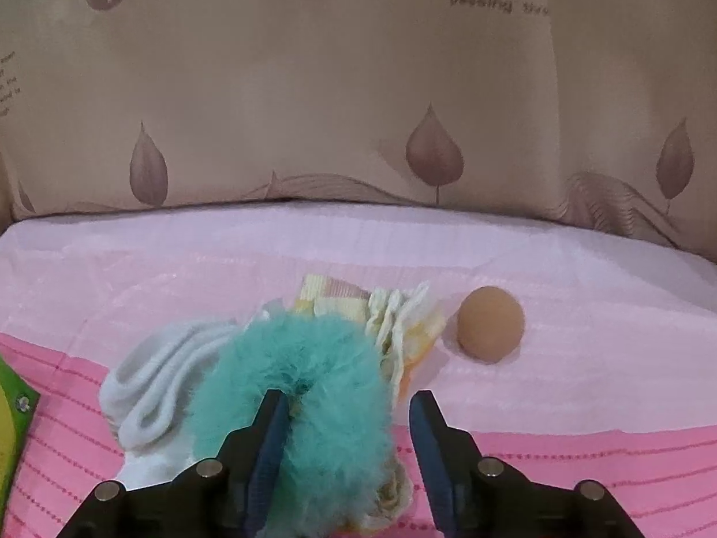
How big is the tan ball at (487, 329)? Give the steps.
Actual size ≈ 4.5 cm
Opposite edges: (474, 360), (505, 289)
Size in pixels = √((505 − 474)² + (360 − 289)²) = 77 px
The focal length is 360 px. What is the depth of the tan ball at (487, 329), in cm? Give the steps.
Distance = focal length × actual size / size in pixels = 360 × 4.5 / 77 = 21.0 cm
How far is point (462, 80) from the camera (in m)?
0.212
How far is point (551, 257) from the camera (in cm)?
26.8
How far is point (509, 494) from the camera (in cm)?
6.6
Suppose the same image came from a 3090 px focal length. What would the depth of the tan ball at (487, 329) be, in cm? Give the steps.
Distance = focal length × actual size / size in pixels = 3090 × 4.5 / 77 = 180.6 cm
